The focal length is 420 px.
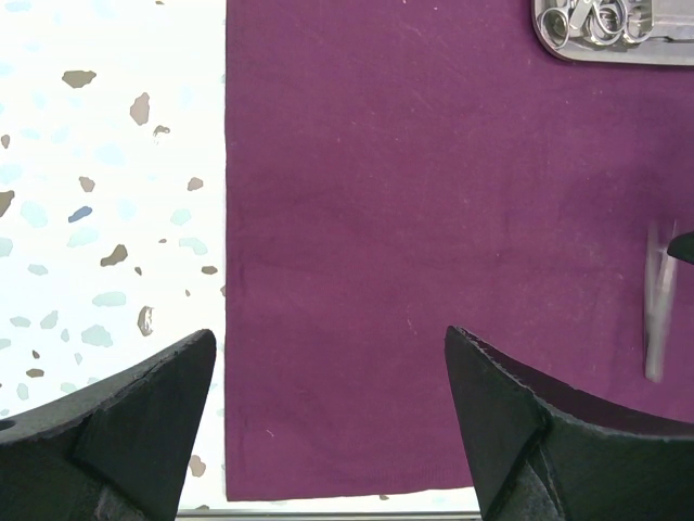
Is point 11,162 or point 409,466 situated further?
point 409,466

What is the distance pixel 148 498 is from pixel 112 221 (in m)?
0.223

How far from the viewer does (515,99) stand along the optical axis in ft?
1.006

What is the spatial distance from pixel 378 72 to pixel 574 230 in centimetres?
18.9

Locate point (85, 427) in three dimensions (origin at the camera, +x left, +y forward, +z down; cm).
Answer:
(4.8, 7.4, 2.9)

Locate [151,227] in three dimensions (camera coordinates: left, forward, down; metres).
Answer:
(0.134, 0.277, -0.024)

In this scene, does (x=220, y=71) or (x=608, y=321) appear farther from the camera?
(x=608, y=321)

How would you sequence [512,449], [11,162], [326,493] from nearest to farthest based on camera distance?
[512,449] < [11,162] < [326,493]

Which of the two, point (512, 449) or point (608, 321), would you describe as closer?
point (512, 449)

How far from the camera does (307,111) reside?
0.284 metres

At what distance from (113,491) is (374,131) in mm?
258

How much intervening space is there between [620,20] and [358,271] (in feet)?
0.889

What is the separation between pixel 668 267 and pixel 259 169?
0.331 m

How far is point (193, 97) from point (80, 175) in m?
0.087

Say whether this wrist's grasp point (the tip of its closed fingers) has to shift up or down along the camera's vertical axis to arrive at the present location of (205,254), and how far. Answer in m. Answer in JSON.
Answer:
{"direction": "up", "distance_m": 0.031}

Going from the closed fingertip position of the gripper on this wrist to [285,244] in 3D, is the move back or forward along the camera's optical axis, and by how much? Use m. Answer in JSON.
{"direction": "forward", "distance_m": 0.142}

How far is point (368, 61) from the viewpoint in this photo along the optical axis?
288 millimetres

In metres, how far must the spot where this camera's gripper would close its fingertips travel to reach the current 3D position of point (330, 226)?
0.154

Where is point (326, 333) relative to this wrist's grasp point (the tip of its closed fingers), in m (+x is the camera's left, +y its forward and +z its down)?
(0.011, 0.153, 0.025)

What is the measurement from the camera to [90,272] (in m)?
0.274

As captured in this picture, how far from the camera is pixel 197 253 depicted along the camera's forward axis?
0.283 m

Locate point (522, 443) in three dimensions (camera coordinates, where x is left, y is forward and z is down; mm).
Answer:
(-35, 86, 37)

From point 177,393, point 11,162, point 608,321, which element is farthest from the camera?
point 608,321

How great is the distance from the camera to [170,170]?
0.903 feet

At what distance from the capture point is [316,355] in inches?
11.86

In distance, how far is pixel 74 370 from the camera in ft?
0.912

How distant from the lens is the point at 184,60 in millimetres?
270
